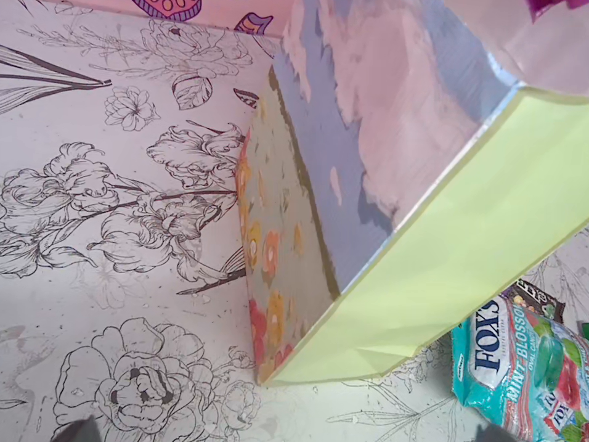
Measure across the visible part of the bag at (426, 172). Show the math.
Physical size ≈ 20.1 cm
Edges: (293, 5), (512, 281)
Apparent size = sqrt((512 - 293)^2 + (281 - 5)^2) = 352 px
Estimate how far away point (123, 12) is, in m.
0.561
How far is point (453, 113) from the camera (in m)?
0.144
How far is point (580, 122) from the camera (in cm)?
13.9
